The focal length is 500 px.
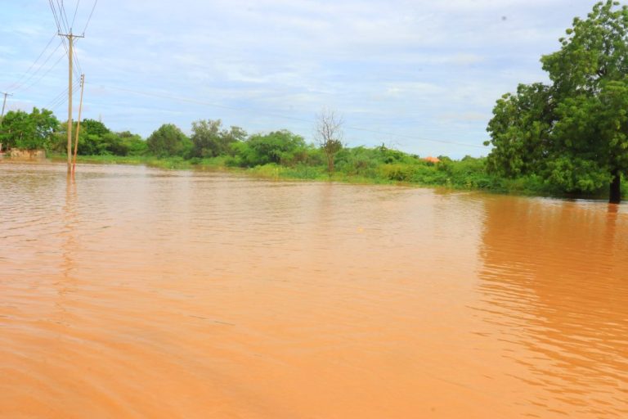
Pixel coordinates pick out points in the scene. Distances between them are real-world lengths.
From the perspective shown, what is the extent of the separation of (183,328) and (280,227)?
23.4 ft

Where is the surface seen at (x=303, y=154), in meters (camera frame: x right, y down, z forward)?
(-1.27, -6.86, 62.56)

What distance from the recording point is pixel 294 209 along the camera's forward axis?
52.5 ft

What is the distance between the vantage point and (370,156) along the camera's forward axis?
184 feet

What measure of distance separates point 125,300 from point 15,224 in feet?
20.8

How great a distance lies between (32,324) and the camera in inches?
171

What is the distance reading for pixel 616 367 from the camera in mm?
4043

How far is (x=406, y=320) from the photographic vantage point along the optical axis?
5016 mm

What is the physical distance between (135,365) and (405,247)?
21.8 feet

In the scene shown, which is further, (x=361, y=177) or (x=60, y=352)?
(x=361, y=177)

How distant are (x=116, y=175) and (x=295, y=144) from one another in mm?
34862

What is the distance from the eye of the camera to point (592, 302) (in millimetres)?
6074

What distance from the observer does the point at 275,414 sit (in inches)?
120

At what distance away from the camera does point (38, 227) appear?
388 inches

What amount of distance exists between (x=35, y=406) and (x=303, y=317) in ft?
8.30

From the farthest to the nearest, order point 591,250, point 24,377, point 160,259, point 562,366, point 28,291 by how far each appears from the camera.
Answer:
point 591,250
point 160,259
point 28,291
point 562,366
point 24,377

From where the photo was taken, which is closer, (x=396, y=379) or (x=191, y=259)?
(x=396, y=379)

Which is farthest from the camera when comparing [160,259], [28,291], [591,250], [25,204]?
[25,204]

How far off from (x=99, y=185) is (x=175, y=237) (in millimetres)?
16667

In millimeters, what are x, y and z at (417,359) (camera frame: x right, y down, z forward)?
(828, 1201, 4031)

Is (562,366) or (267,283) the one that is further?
(267,283)

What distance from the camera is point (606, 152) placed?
26078 millimetres

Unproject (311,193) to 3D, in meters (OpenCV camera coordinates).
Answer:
(-0.10, -0.81, 25.52)
